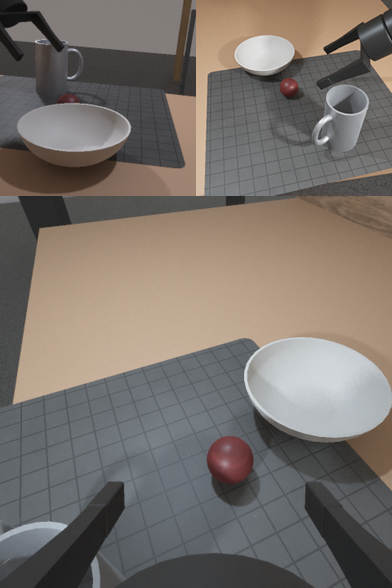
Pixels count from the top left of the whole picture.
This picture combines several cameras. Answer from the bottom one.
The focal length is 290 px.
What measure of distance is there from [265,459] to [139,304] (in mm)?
358

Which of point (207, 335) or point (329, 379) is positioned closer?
point (329, 379)

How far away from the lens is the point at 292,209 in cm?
87.6

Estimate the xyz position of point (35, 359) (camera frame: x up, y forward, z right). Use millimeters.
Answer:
(46, 422, -223)

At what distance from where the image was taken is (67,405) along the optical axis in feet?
1.166

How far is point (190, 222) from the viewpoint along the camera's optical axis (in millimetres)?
821

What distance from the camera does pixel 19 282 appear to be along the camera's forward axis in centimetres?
207.5

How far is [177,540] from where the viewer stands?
24.1 cm

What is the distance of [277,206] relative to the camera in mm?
899

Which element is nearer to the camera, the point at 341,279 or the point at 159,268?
the point at 341,279

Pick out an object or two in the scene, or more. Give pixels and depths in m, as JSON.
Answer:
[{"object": "bowl", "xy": [317, 389], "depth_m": 0.343}, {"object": "ball", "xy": [230, 459], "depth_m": 0.245}]

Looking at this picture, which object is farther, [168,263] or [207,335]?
[168,263]

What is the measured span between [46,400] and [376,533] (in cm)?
36.9

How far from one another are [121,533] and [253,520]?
112 mm

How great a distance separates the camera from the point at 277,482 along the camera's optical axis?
10.61 inches

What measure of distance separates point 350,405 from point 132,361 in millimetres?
281

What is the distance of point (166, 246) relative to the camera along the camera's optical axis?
2.301ft

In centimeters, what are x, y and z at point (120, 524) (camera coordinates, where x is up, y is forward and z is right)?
(-11.3, 25.4, -6.4)
